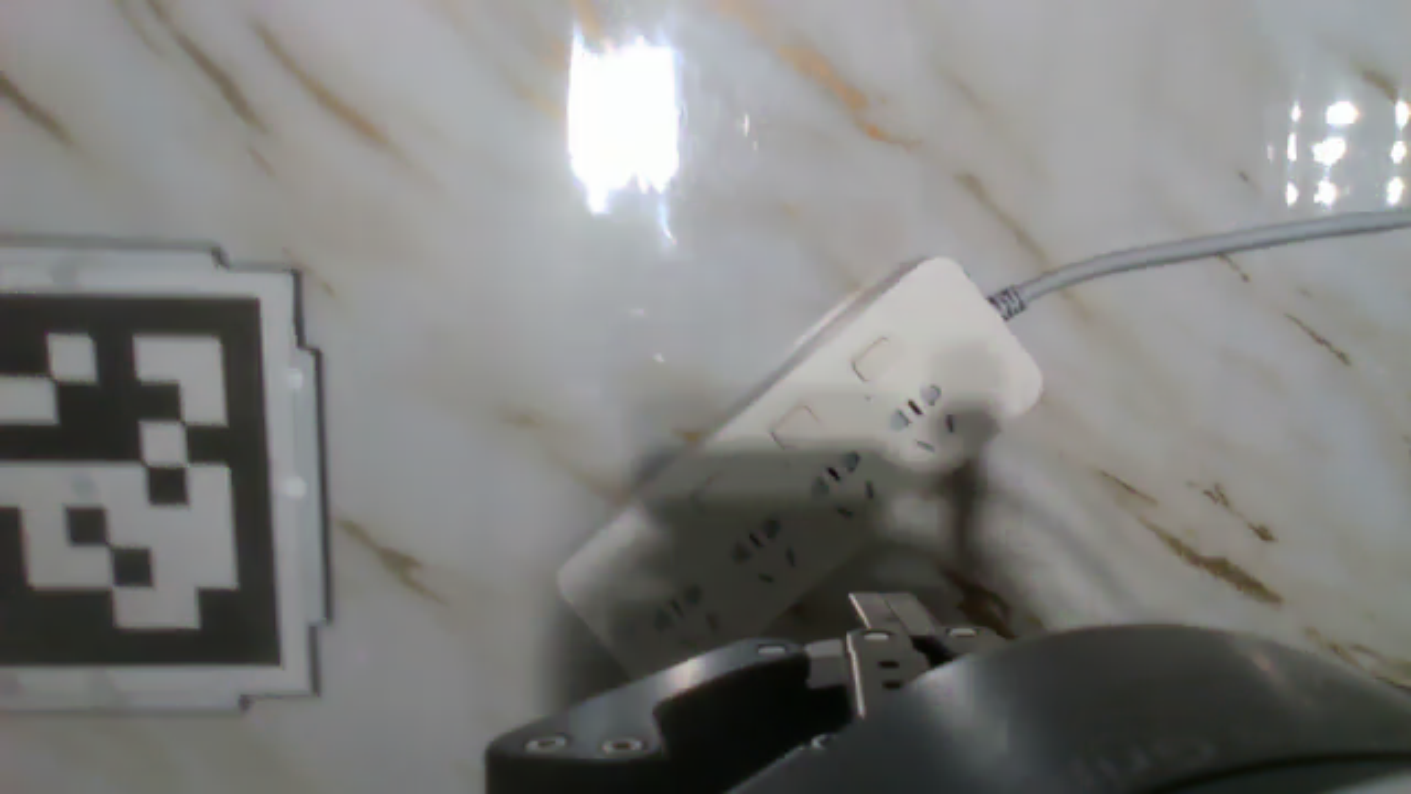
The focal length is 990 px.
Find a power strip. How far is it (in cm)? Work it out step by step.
Pixel: (741, 526)
Opposite edges: (599, 636), (993, 310)
Span in pixels = √((993 − 599)² + (636 − 310)²) = 511 px
True span ≈ 20.8 cm
Distance from the camera = focal length × true span / span in pixels = 990 × 20.8 / 511 = 40.3 cm
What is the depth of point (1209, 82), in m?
0.420
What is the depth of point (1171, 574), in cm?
44.8
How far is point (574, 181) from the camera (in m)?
0.408
